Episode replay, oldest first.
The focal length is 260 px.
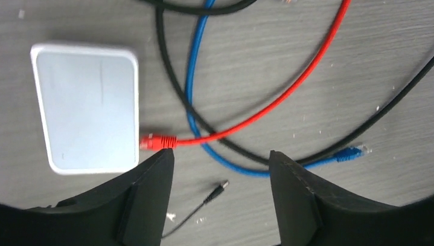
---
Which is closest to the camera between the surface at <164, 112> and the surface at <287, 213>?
surface at <287, 213>
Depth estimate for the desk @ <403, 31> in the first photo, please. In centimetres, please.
27.4
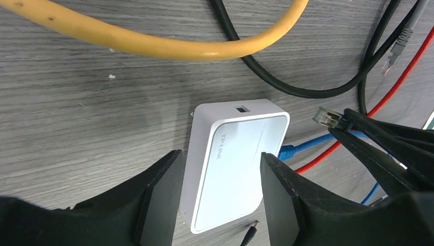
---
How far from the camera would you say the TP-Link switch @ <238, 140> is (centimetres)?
17.1
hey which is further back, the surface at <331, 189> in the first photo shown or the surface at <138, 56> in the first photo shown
surface at <138, 56> in the first photo shown
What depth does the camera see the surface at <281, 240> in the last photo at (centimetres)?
9.1
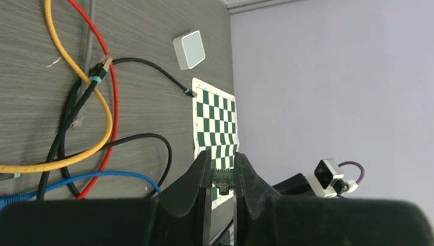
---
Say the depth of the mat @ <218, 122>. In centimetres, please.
77.1
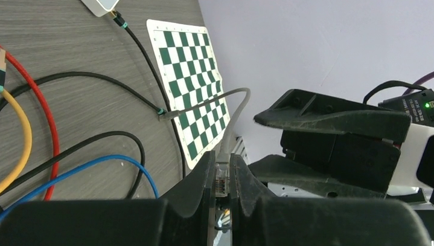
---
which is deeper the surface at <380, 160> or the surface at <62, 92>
surface at <62, 92>
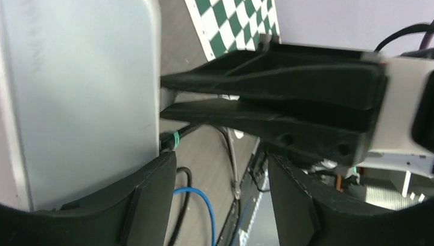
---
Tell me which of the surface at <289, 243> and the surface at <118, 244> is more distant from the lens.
surface at <289, 243>
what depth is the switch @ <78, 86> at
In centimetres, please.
8.2
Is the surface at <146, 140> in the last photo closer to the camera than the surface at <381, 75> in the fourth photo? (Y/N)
Y
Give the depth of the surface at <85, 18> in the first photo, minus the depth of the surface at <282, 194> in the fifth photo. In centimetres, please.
8.9
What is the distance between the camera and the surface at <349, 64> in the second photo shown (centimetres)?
23.4
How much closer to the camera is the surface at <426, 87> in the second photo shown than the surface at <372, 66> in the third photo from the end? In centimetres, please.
43.2
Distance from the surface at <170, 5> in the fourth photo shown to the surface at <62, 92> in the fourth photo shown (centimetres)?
39.8
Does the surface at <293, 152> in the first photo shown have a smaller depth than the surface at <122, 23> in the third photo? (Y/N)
Y
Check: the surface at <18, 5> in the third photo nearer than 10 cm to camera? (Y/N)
N
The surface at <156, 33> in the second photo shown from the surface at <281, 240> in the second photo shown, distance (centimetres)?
11.0
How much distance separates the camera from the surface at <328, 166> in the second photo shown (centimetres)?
32.3
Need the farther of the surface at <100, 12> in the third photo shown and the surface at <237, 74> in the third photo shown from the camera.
surface at <237, 74> in the third photo shown
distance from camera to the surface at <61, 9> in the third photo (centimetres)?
32.3
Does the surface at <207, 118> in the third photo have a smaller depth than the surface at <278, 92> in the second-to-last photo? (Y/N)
Y
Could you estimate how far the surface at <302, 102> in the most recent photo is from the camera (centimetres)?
15.9
